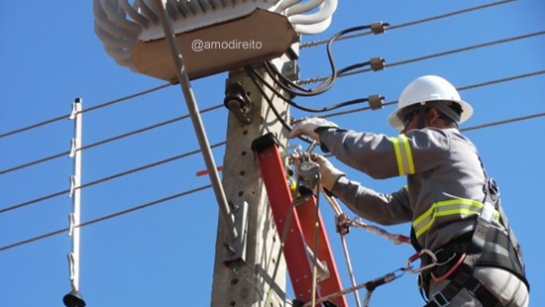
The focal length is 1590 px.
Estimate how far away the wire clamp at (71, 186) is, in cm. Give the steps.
Edge pixels: (72, 175), (71, 198)
True size ≈ 13.2 cm
Size in the image = √((72 - 71)² + (198 - 175)²) = 23 px
Distance from the camera = focal length · true size / size in the image = 1590 · 13.2 / 23 = 912.5 cm
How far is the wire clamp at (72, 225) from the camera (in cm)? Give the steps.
Edge pixels: (72, 212), (71, 236)
True size ≈ 12.9 cm
Size in the image = √((72 - 71)² + (236 - 212)²) = 24 px
Distance from the camera = focal length · true size / size in the image = 1590 · 12.9 / 24 = 854.6 cm
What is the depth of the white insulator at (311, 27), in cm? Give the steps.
Edge pixels: (294, 29), (331, 20)
True size ≈ 19.8 cm
Size in the image = √((331 - 294)² + (29 - 20)²) = 38 px
Distance from the camera = focal length · true size / size in the image = 1590 · 19.8 / 38 = 828.5 cm
